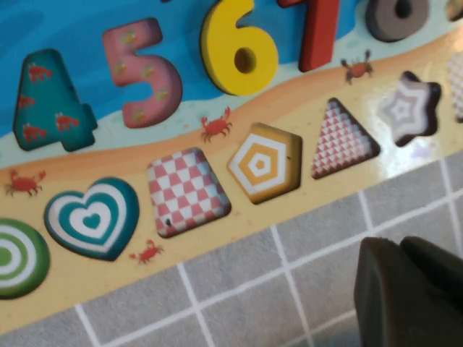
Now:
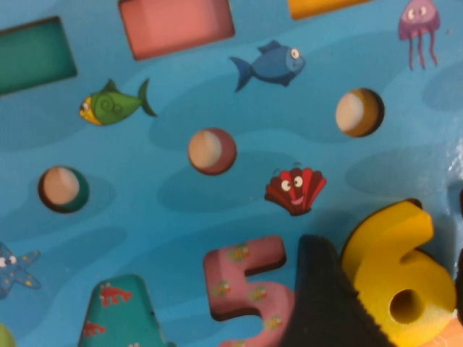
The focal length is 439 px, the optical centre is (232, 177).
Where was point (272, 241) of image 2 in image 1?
[151, 23]
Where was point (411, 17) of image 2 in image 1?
out of view
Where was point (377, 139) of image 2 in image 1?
out of view
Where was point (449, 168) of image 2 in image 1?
out of view
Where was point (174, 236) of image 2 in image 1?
[79, 18]
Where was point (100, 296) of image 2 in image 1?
[29, 74]
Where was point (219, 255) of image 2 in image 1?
[114, 37]
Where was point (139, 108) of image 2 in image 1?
out of view
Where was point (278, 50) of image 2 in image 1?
out of view
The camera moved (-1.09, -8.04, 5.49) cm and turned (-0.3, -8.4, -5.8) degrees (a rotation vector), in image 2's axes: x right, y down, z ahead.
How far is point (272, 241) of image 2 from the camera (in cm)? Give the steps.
In image 1: (151, 23)
Lens distortion: small
Corrected for the turn = (151, 23) rotated by (0.3, 8.4, 5.8) degrees = (232, 18)
Parallax in y = 18 - 241 = -223 px
Pixels from centre = 18 - 177 = -159 px
Depth = (focal length · move down - pixels from centre · move ahead) / parallax = (439 · (-8.04) - (-159) · 5.49) / (-223) = (-3529.56 - (-872.91)) / (-223) = -2656.65 / (-223) = 11.9 cm
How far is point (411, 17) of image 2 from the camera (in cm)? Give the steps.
In image 1: out of view, so can't triangulate
Estimated depth ≈ 10.9 cm
